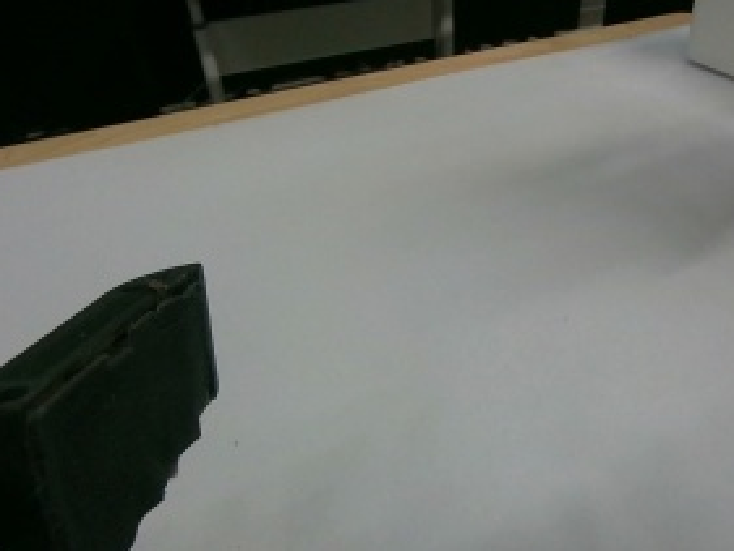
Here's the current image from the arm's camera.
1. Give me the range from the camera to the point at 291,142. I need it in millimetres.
The depth is 385 millimetres.
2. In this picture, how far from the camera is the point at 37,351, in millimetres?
Maybe 68 millimetres.
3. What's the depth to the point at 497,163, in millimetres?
Its depth is about 338 millimetres.
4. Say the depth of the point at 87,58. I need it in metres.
1.612 metres from the camera.
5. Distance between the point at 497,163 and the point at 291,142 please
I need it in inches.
Approximately 5.5 inches.
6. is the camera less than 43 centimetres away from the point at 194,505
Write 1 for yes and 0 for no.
1
